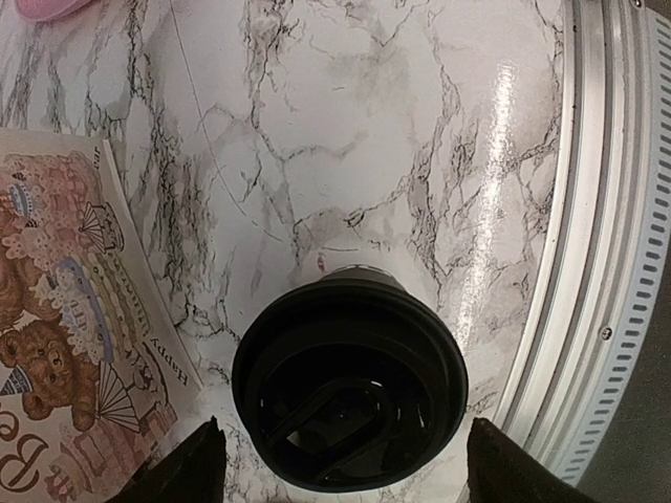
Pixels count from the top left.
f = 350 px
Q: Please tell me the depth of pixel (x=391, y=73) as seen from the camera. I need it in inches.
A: Around 8in.
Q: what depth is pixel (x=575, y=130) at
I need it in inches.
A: 8in, roughly.
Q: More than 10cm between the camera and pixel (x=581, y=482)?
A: Yep.
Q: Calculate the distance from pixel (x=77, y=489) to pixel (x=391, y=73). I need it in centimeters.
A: About 29cm.
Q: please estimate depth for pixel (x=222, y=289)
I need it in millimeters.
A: It's 235mm away.
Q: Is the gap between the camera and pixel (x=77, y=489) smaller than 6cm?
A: Nope.
